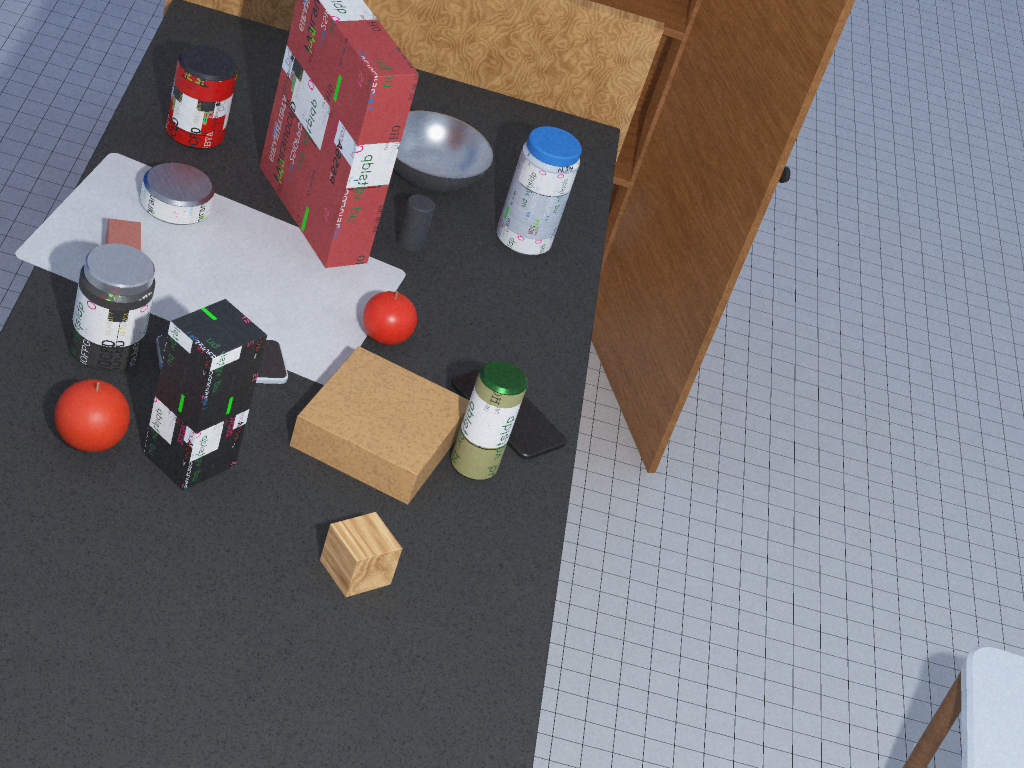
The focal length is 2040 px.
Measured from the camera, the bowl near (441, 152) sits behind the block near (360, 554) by 0.66 metres.
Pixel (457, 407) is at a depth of 2.23 metres.
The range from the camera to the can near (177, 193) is 2.41 metres.
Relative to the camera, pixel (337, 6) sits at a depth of 2.36 metres.
